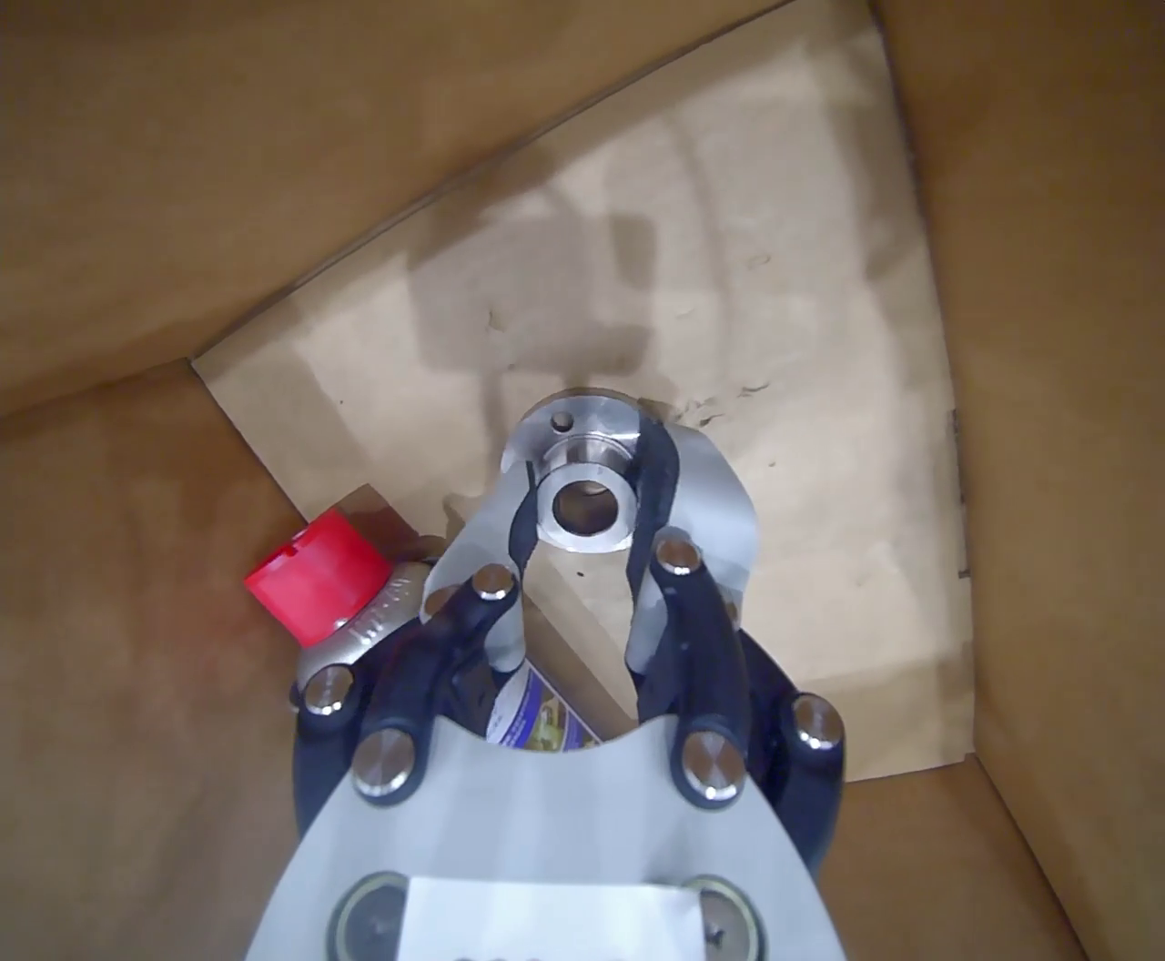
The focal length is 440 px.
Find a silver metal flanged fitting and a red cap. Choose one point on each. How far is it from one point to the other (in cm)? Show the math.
Silver metal flanged fitting: at (580, 439), depth ≈ 12.1 cm
Red cap: at (329, 571), depth ≈ 12.3 cm
Difference across the image ≈ 8.0 cm
Depth difference = 12.3 - 12.1 = 0.2 cm
Total distance = √(difference across the image² + depth difference²) = √(8.0² + 0.2²) = 8.0 cm
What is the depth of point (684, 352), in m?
0.120
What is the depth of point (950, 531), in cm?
13.2
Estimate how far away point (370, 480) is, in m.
0.154
